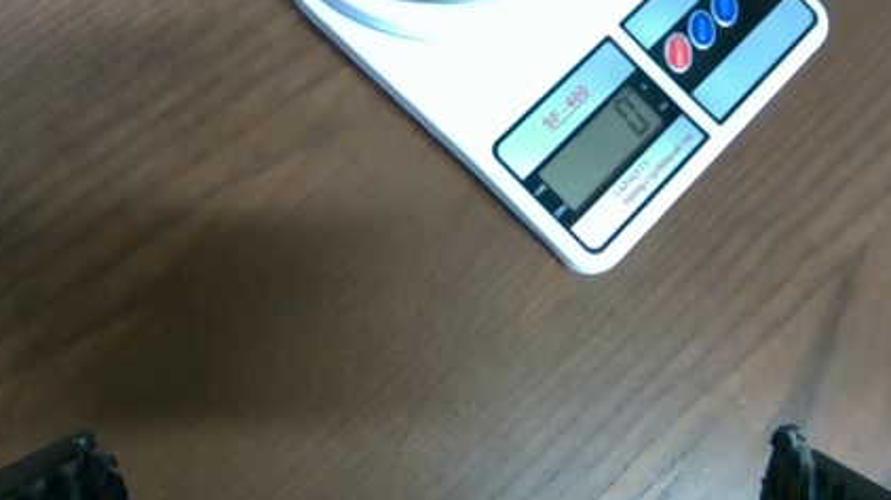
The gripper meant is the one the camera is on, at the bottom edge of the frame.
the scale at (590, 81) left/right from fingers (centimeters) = right 5.4
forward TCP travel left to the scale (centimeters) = 18.8
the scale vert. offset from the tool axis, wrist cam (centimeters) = up 1.2
